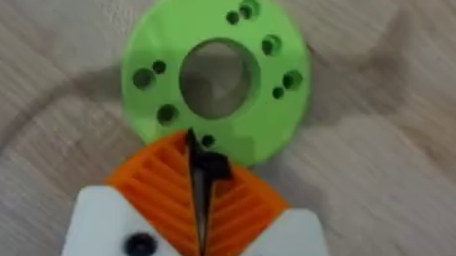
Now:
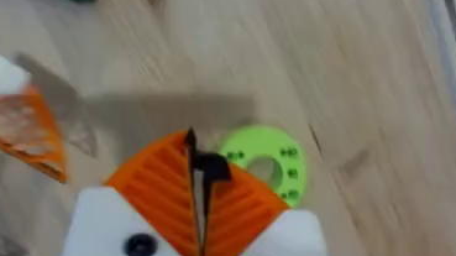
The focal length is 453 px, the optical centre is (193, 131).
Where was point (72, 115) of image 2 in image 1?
out of view
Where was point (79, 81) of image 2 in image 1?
out of view
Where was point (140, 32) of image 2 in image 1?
out of view
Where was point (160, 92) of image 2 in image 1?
out of view
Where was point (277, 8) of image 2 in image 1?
out of view
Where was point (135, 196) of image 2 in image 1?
on the gripper
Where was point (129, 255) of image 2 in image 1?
on the gripper
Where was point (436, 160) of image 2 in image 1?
out of view
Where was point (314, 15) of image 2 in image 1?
out of view
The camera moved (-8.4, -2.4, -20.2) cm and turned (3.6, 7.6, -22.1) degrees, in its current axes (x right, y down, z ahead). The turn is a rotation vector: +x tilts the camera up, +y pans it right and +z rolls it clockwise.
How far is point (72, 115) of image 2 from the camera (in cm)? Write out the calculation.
Same point in image 1: out of view, so can't triangulate
Depth by eye ≈ 39.6 cm
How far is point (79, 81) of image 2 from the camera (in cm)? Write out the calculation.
Same point in image 1: out of view, so can't triangulate
Depth by eye ≈ 39.4 cm
